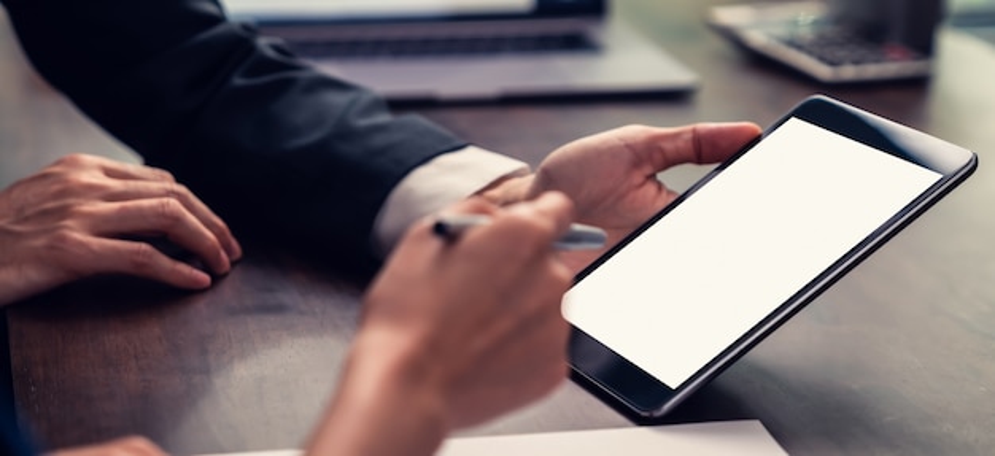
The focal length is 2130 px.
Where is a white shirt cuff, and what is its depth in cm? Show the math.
Location: (439, 189)
Edge pixels: (374, 226), (506, 156)
Size in pixels = sqrt((506 - 374)**2 + (226 - 156)**2) = 149 px
Actual size ~ 8.2 cm
Distance = focal length * actual size / size in pixels = 2130 * 8.2 / 149 = 117.2 cm
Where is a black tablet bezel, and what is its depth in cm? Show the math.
Location: (827, 118)
Edge pixels: (601, 394), (925, 134)
Size in pixels = sqrt((925 - 601)**2 + (394 - 134)**2) = 415 px
Actual size ~ 19.5 cm
Distance = focal length * actual size / size in pixels = 2130 * 19.5 / 415 = 100.1 cm
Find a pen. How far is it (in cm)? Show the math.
Location: (563, 243)
Edge pixels: (433, 224), (606, 240)
Size in pixels = sqrt((606 - 433)**2 + (240 - 224)**2) = 174 px
Actual size ~ 7.3 cm
Distance = focal length * actual size / size in pixels = 2130 * 7.3 / 174 = 89.4 cm
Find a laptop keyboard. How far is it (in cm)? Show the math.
Location: (444, 46)
Edge pixels: (291, 50), (593, 43)
Size in pixels = sqrt((593 - 291)**2 + (50 - 43)**2) = 302 px
Actual size ~ 22.3 cm
Distance = focal length * actual size / size in pixels = 2130 * 22.3 / 302 = 157.3 cm
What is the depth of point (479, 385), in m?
0.84
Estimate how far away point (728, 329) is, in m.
0.99
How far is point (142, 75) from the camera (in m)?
1.28
